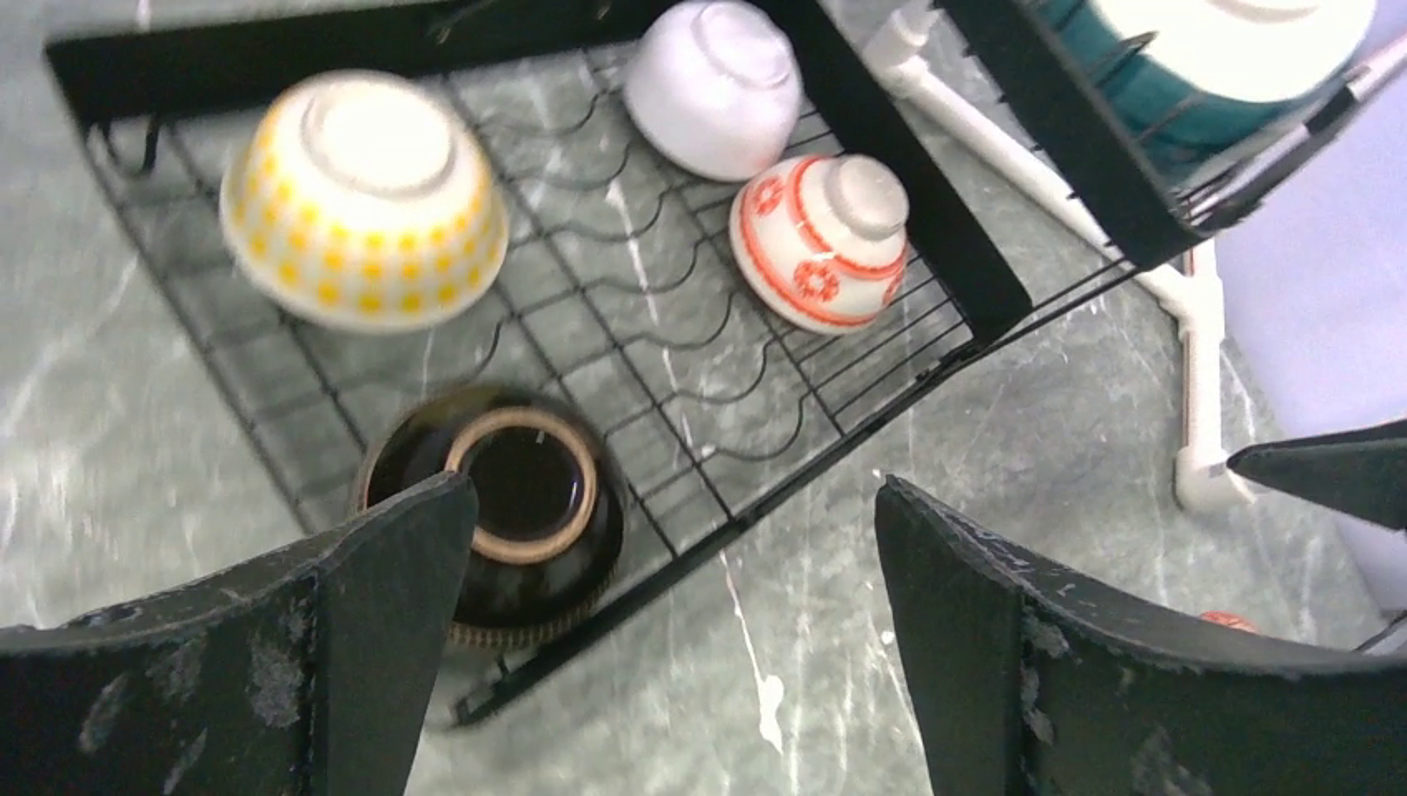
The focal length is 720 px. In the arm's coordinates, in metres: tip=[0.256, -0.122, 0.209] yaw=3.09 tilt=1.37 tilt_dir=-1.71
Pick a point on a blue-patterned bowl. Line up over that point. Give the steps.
Blue-patterned bowl: pixel (1243, 58)
Going straight down, the gripper lands at: (535, 594)
Gap right in the picture ~ 0.153 m
Gap up in the picture ~ 0.139 m
Picture right, in the arm's axes = (cos(yaw), sin(yaw)) = (cos(3.09), sin(3.09)) = (-0.999, 0.052)
Picture up, in the arm's axes = (-sin(yaw), cos(yaw)) = (-0.052, -0.999)
Move = gap right * picture right + gap up * picture up = 0.153 * (-0.999, 0.052) + 0.139 * (-0.052, -0.999) = (-0.160, -0.131) m
Goal = tip + move = (0.256, -0.122) + (-0.160, -0.131) = (0.096, -0.253) m
Distance to move = sqrt((-0.160)**2 + (-0.131)**2) = 0.207 m
Lined up before the move (within 0.02 m)? 0.207 >= 0.02, so no
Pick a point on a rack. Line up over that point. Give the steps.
Rack: pixel (730, 402)
Going straight down, the gripper lands at: (535, 594)
Gap right in the picture ~ 0.111 m
Gap up in the picture ~ 0.130 m
Picture right, in the arm's axes = (cos(yaw), sin(yaw)) = (cos(3.09), sin(3.09)) = (-0.999, 0.052)
Picture up, in the arm's axes = (-sin(yaw), cos(yaw)) = (-0.052, -0.999)
Move = gap right * picture right + gap up * picture up = 0.111 * (-0.999, 0.052) + 0.130 * (-0.052, -0.999) = (-0.118, -0.124) m
Goal = tip + move = (0.256, -0.122) + (-0.118, -0.124) = (0.138, -0.246) m
Distance to move = sqrt((-0.118)**2 + (-0.124)**2) = 0.171 m
Lined up before the move (within 0.02 m)? 0.171 >= 0.02, so no
